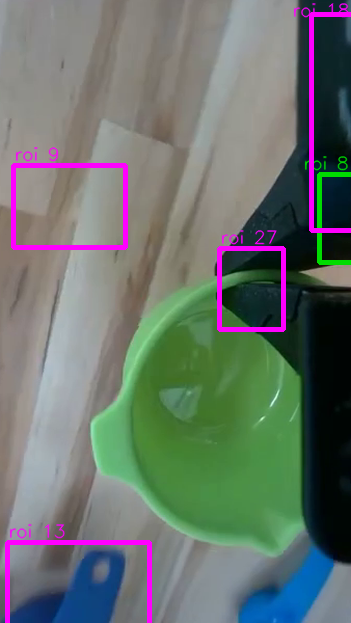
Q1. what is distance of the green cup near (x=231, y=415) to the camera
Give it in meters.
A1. Approximately 0.141m.

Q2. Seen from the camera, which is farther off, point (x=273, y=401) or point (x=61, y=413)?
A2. The more distant is point (x=61, y=413).

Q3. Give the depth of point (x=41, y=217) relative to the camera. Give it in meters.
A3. Estimated at 0.158m.

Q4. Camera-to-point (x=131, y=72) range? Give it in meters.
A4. Around 0.149m.

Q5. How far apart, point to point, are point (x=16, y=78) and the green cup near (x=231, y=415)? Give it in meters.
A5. I get 0.168m.

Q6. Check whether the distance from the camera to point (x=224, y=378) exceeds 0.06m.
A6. yes

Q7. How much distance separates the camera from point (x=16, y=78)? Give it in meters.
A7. 0.139m.

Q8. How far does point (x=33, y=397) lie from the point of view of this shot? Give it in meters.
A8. I'd say 0.184m.

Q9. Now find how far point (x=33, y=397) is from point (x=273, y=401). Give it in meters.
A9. It comes to 0.128m.

